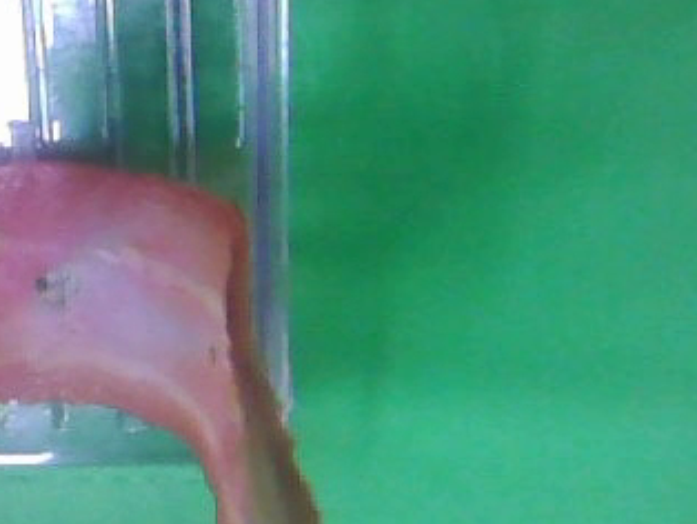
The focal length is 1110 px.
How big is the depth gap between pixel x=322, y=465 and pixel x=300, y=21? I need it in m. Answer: I'd say 0.028 metres.
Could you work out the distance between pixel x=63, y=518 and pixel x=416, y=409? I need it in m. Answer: Estimated: 0.066 metres.
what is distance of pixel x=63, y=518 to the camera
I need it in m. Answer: Roughly 0.198 metres.
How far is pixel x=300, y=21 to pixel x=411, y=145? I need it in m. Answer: I'd say 0.026 metres.
